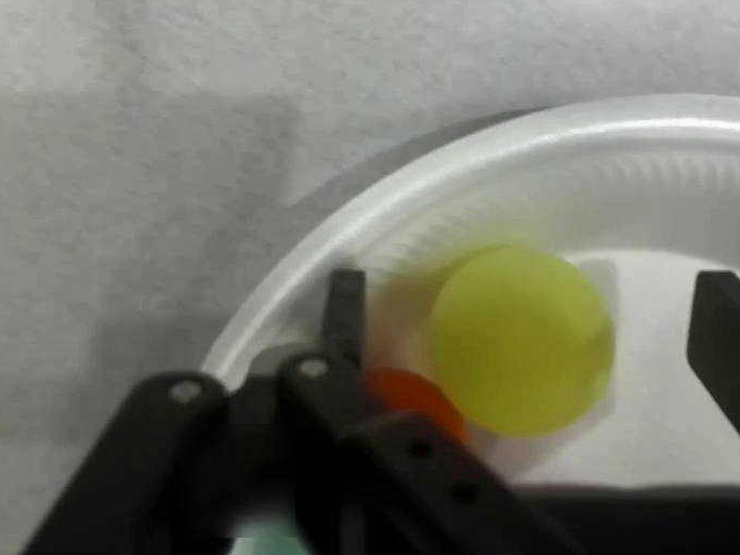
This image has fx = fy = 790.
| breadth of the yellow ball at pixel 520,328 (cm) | 3.9 |
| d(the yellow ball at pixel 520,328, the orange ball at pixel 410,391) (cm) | 2.8 |
